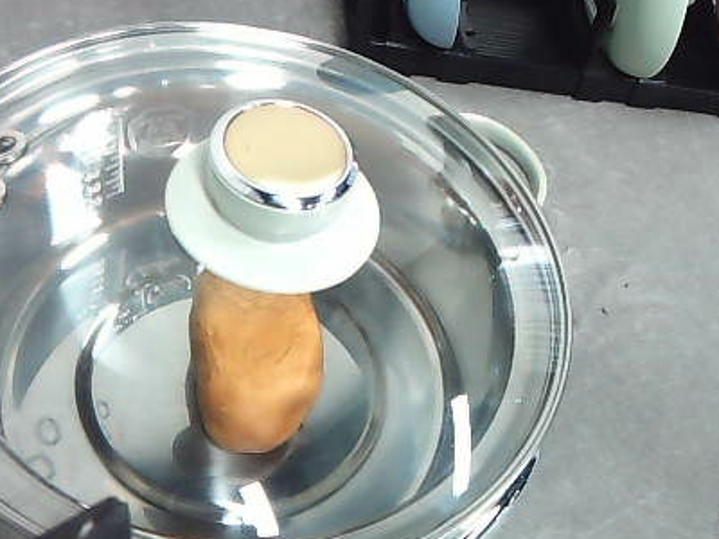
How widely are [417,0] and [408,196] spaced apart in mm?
200

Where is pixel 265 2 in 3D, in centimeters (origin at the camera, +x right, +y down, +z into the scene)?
(-6.8, -19.5, 62.2)

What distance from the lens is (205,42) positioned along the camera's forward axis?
36.8cm

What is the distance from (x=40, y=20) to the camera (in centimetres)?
56.1

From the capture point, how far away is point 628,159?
1.985 ft

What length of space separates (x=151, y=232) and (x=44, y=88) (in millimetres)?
88

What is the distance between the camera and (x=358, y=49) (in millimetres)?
592

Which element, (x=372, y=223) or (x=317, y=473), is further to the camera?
(x=317, y=473)

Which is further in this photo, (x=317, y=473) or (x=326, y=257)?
(x=317, y=473)

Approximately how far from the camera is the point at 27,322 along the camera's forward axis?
356 mm

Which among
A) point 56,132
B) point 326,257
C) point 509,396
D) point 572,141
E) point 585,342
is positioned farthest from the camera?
point 572,141

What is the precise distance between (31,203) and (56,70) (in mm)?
53

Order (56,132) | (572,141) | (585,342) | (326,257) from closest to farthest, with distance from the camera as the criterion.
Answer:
(326,257) → (56,132) → (585,342) → (572,141)

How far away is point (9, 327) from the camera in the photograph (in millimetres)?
342

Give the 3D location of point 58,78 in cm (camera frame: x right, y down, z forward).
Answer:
(-11.6, -7.4, 33.7)

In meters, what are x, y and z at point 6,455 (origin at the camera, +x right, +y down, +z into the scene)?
(-0.105, 0.056, 0.254)

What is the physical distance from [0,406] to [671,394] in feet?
1.19

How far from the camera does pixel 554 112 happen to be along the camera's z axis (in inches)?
24.38

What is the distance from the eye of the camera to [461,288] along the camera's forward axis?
15.23 inches

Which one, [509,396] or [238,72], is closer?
[509,396]

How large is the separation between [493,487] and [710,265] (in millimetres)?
357

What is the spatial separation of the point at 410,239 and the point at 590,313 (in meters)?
0.16

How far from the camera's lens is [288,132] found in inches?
10.60
